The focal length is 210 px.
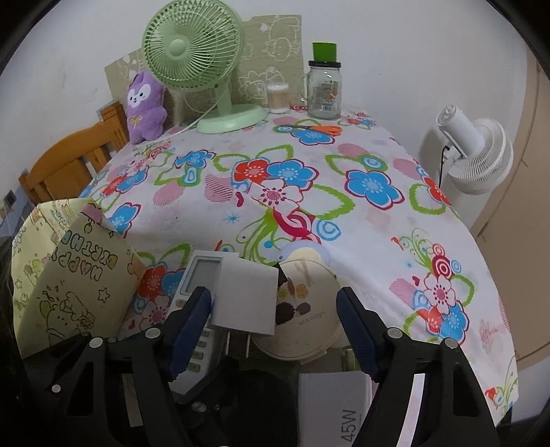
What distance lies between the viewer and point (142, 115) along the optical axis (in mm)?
406

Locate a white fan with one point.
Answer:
(477, 154)

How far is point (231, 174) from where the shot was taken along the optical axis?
28.5cm

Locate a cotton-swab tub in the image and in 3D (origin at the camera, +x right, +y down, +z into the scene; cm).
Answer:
[278, 98], at (1.3, -33.2, 43.6)

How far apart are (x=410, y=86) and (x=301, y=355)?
730 mm

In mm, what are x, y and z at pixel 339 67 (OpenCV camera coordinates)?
(138, -353, 326)

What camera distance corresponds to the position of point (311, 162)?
0.956 feet

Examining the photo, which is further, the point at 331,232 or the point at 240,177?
the point at 240,177

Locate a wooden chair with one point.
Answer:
(69, 161)

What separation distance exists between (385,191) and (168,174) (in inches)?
12.80

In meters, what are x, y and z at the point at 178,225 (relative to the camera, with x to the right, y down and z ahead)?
(-0.110, -0.011, 0.228)

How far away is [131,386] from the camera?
110 millimetres

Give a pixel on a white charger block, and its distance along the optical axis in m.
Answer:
(246, 299), 0.120 m

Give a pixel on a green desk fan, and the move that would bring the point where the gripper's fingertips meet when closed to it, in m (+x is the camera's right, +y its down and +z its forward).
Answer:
(203, 65), offset (-0.125, -0.338, 0.141)

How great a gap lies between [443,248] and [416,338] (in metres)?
0.113

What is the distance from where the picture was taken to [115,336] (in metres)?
0.141

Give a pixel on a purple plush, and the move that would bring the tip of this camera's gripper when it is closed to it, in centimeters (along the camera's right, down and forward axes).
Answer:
(144,106), offset (-33.4, -37.0, 26.8)

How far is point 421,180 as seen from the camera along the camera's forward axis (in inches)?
10.02

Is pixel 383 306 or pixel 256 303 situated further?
pixel 383 306

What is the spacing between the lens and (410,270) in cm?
16.6

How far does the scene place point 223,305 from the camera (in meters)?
0.113

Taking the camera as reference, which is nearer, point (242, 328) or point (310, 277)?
point (242, 328)

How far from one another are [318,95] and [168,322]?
0.475 metres
